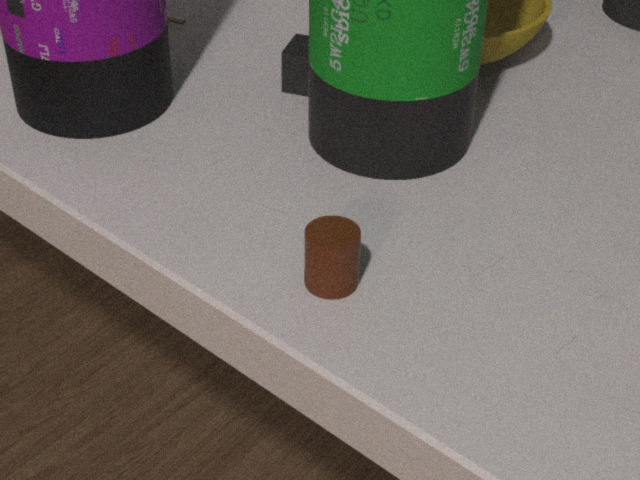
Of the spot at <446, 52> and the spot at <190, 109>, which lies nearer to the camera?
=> the spot at <446, 52>
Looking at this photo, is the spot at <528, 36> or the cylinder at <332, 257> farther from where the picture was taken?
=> the spot at <528, 36>
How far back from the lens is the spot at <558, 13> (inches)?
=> 22.7 in
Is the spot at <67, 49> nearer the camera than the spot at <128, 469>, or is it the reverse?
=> the spot at <67, 49>
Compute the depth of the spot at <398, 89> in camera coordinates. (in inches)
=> 16.3 in
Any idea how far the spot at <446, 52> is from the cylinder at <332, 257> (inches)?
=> 4.1 in
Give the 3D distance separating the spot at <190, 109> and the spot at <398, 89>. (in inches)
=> 4.7 in
